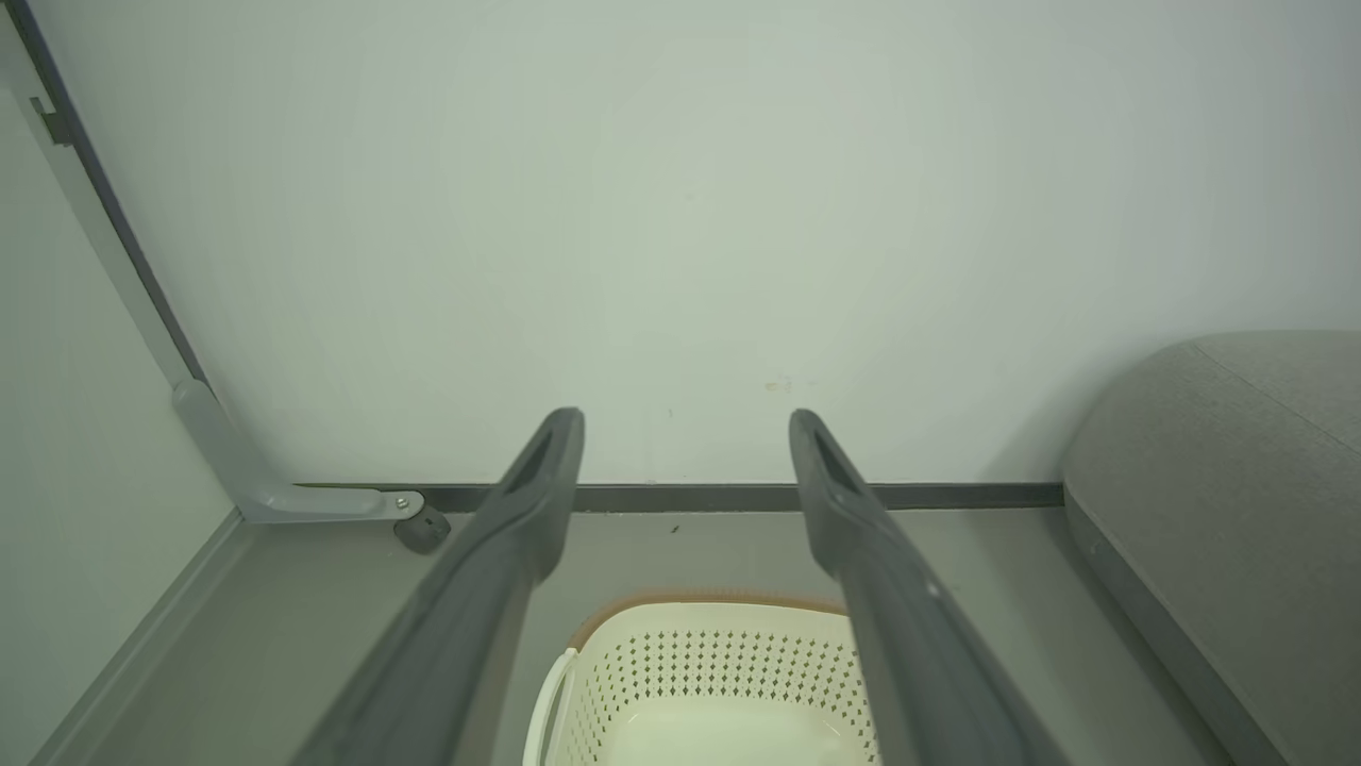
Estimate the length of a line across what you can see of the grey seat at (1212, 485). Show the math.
True span: about 40.0 cm
Edge pixels: (1212, 336), (1212, 728)
Span in the image = 728 - 336 = 392 px
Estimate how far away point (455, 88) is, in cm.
44.3
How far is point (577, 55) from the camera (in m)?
0.43
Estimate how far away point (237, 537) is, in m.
0.64
